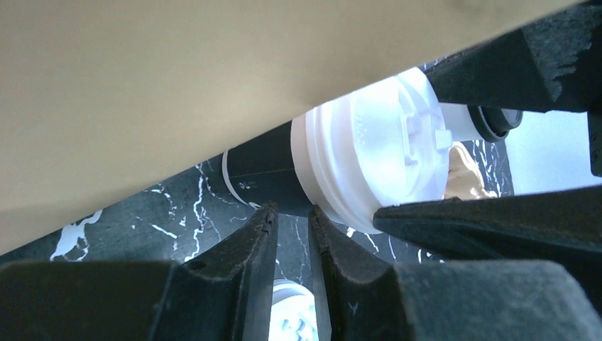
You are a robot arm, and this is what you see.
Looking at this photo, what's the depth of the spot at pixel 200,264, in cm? Estimated at 7.7 centimeters.
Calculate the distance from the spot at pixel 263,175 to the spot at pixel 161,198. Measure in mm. ~69 millimeters
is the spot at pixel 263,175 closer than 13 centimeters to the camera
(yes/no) no
